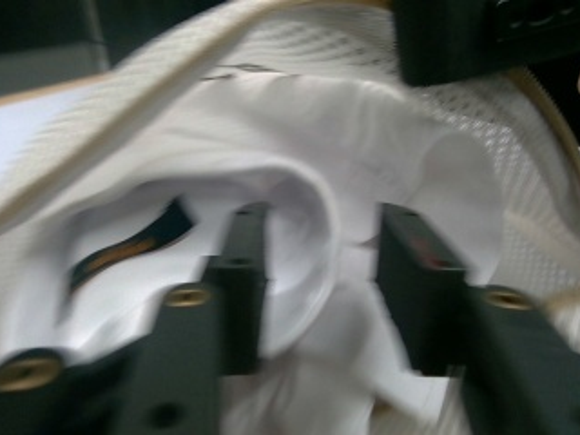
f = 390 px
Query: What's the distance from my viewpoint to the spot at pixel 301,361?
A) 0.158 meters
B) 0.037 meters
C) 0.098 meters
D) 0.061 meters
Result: A
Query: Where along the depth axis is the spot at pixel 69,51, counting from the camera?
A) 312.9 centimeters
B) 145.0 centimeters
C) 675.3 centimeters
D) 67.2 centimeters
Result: B
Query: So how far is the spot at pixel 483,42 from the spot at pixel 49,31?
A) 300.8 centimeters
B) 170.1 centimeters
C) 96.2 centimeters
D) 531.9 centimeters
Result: B
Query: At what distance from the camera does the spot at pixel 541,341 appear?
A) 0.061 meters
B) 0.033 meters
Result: A
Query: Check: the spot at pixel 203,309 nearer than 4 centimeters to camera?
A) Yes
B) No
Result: B
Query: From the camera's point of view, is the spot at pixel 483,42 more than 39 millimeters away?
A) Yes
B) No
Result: A
